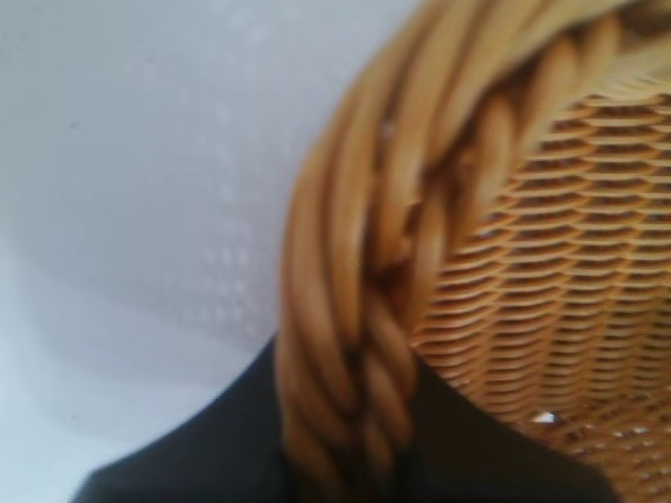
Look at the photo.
The picture puts the point at (302,394) at a depth of 9.3 centimetres.
The camera sees the point at (517,284) at a depth of 16.8 centimetres.
Seen from the camera, the point at (474,343) lies at a depth of 17.4 centimetres.
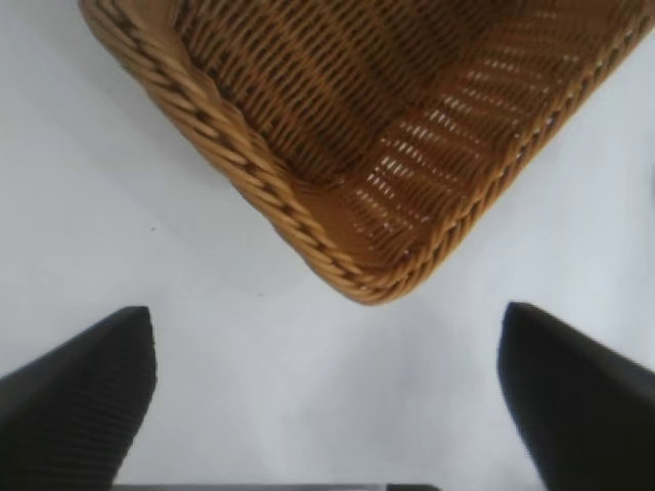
The picture puts the point at (510,376) at a depth of 12.0 centimetres.
The camera sees the point at (405,186) at a depth of 28.4 centimetres.
Seen from the camera, the point at (567,461) lies at a depth of 9.6 centimetres.
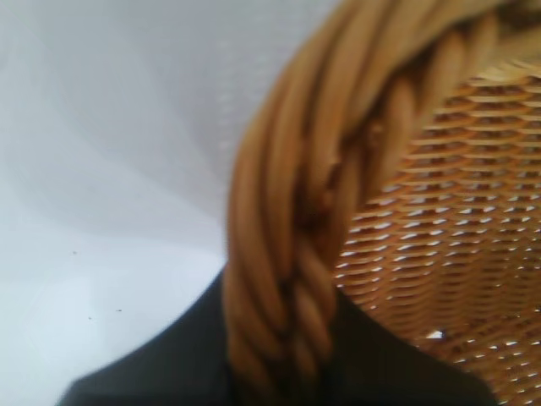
The picture puts the point at (197,222) at a depth of 20.6 centimetres.
The camera sees the point at (32,213) at a depth of 18.1 centimetres.
Seen from the camera, the point at (112,304) lies at a depth of 21.3 centimetres.
